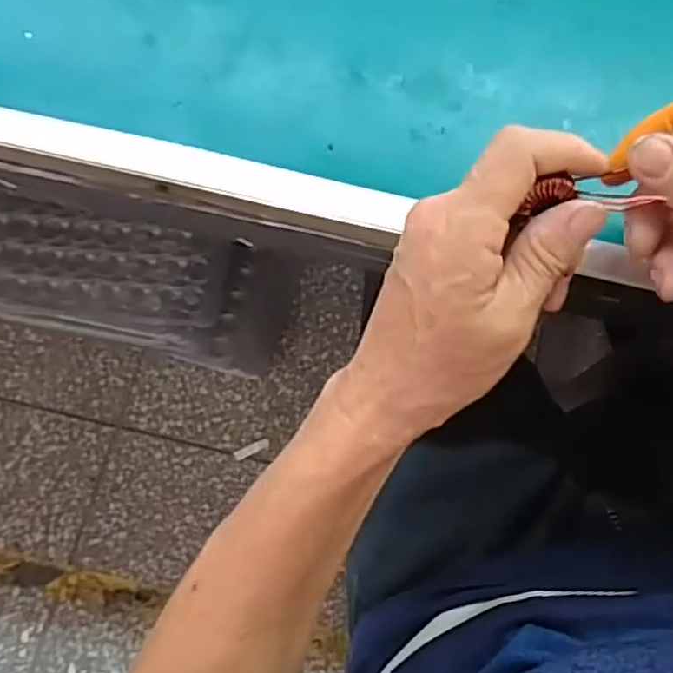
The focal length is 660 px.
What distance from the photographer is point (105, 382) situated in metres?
1.106

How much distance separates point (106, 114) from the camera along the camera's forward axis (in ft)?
1.167

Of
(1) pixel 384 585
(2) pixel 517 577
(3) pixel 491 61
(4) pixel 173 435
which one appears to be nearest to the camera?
(3) pixel 491 61

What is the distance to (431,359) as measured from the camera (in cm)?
23.8

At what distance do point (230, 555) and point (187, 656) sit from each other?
45mm

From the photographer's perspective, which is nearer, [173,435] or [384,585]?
[384,585]

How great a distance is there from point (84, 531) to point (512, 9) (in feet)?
3.199

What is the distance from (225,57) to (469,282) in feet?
0.657

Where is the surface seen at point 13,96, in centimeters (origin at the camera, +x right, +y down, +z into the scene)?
(-15.1, -11.8, 36.8)

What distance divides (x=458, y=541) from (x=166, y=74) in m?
0.305

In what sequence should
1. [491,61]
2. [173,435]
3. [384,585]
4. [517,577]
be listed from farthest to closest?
[173,435]
[384,585]
[517,577]
[491,61]

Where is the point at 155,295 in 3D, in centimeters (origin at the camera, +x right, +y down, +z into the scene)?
(-18.7, -4.4, 79.0)

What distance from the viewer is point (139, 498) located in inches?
41.88

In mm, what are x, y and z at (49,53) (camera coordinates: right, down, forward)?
(-136, -141, 367)

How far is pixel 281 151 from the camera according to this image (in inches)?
13.27

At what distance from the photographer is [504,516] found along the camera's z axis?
399 mm

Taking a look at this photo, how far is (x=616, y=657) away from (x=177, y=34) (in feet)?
1.232

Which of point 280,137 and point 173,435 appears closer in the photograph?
point 280,137

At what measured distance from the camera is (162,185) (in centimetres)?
35.2

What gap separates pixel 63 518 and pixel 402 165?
0.931m

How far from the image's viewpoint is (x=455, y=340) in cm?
23.4

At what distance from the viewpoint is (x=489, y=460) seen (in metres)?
0.409
